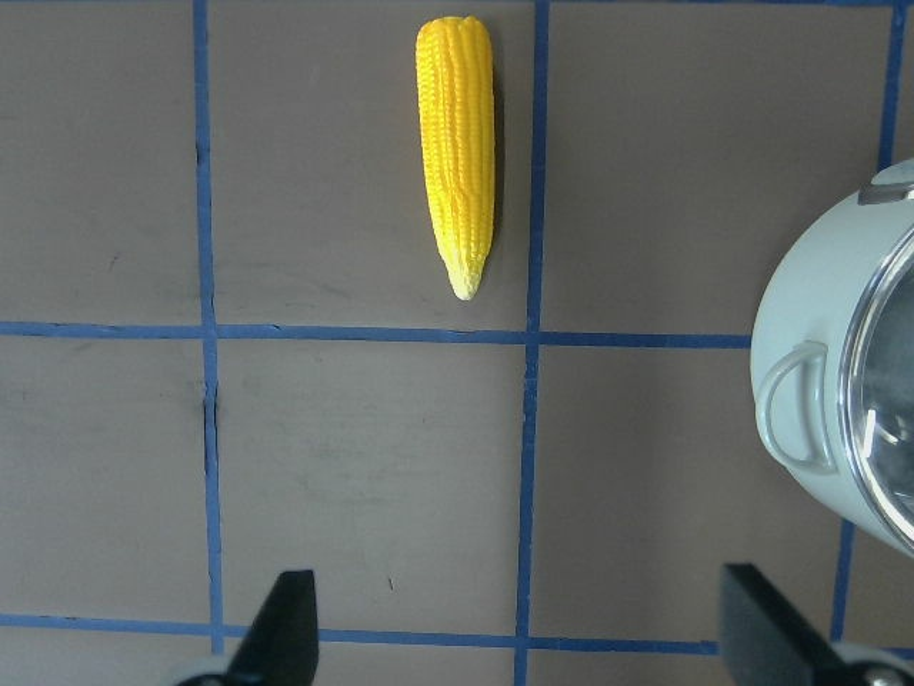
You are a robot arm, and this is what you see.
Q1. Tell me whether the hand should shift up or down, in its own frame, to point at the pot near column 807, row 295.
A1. up

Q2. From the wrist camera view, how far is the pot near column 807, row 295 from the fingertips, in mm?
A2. 315 millimeters

